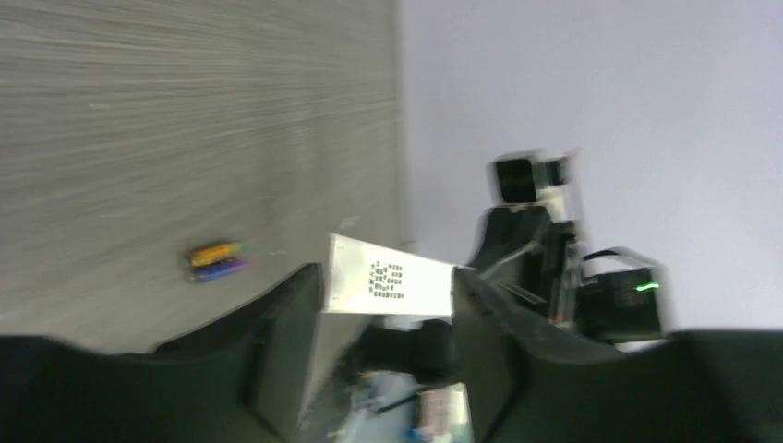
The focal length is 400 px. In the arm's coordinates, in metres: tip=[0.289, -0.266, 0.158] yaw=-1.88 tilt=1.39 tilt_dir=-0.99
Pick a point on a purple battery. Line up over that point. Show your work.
Purple battery: pixel (223, 268)
Where the gripper would land: (341, 270)
Gap right in the picture ≈ 0.084 m (measured parallel to the ground, though from here the point appears left of the landing spot)
Gap up in the picture ≈ -0.012 m
Picture right, in the arm's axes = (cos(yaw), sin(yaw)) = (cos(-1.88), sin(-1.88)) = (-0.304, -0.953)
Picture up, in the arm's axes = (-sin(yaw), cos(yaw)) = (0.953, -0.304)
Move = gap right × picture right + gap up × picture up = 0.084 × (-0.304, -0.953) + (-0.012) × (0.953, -0.304) = (-0.037, -0.076) m
Target = tip + move = (0.289, -0.266) + (-0.037, -0.076) = (0.252, -0.342) m
Distance to move = √((-0.037)² + (-0.076)²) = 0.085 m
Lined up before the move (within 0.02 m)? 0.085 ≥ 0.02, so no
